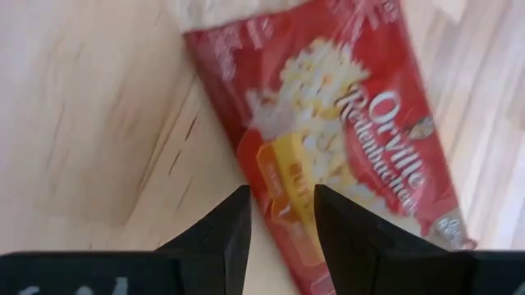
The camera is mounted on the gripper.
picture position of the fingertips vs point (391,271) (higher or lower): higher
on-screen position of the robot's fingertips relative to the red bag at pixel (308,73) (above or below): below
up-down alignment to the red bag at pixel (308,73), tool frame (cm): up by 5
